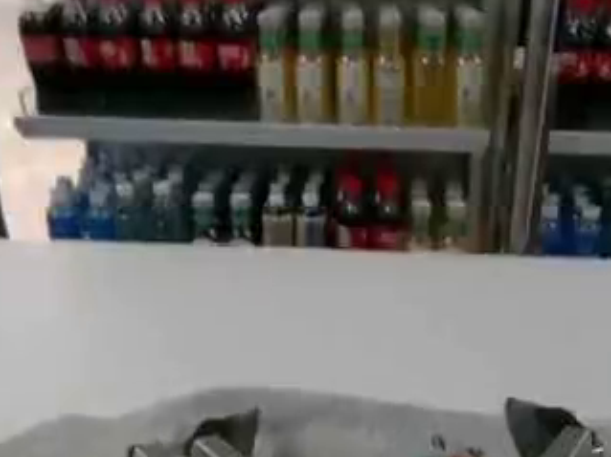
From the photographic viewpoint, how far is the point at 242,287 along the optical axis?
43.3 centimetres

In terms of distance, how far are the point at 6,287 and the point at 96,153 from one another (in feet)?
3.938

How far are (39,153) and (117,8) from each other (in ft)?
3.015

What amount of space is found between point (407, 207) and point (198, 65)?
1.574 ft

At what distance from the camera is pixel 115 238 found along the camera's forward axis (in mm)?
1319

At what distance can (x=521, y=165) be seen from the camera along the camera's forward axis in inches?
42.09

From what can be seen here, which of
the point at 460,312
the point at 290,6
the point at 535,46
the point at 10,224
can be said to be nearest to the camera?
the point at 460,312

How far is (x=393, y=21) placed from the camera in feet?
3.802

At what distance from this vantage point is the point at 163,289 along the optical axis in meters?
0.433

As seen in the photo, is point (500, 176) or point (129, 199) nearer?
point (500, 176)

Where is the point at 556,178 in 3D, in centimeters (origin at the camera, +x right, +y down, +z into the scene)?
(55.6, -11.1, 137.0)

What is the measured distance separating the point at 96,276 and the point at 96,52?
0.880m

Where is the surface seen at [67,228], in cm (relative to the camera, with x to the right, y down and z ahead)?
(-47.6, 0.3, 133.8)

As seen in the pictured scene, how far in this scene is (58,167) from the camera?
78.53 inches

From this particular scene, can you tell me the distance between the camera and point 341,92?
3.924 ft

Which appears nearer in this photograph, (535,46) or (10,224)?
(535,46)

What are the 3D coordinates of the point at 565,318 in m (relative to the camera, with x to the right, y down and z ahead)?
(0.164, 0.056, 0.382)

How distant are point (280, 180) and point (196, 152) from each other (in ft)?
0.761

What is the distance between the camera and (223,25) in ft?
3.928

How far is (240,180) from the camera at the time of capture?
4.584 ft

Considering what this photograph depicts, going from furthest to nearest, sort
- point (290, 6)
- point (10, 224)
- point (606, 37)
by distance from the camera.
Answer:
point (10, 224), point (290, 6), point (606, 37)

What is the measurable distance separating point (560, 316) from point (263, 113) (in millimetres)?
915

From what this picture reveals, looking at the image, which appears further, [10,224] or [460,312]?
[10,224]
